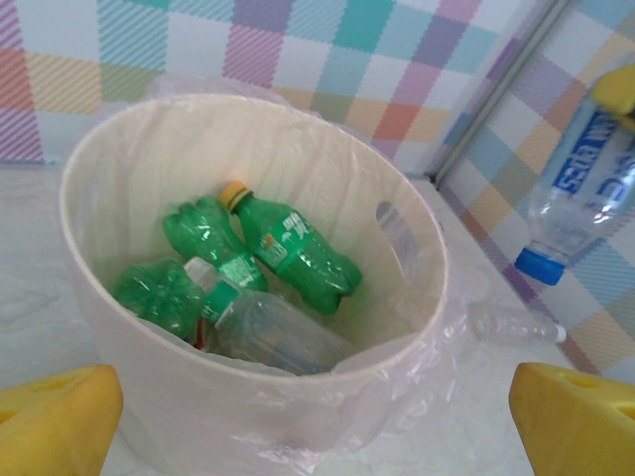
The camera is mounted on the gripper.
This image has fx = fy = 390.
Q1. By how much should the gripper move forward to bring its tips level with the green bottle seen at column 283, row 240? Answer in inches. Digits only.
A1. 10

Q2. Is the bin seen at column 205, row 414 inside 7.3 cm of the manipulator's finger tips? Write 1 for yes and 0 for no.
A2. 0

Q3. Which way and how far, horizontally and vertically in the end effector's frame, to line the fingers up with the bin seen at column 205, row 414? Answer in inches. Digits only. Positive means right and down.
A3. (-2, 3)

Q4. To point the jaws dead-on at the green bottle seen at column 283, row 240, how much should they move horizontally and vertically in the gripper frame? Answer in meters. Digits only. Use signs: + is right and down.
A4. (-0.03, 0.09)

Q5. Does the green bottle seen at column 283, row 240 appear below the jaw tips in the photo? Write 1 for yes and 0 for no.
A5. 0

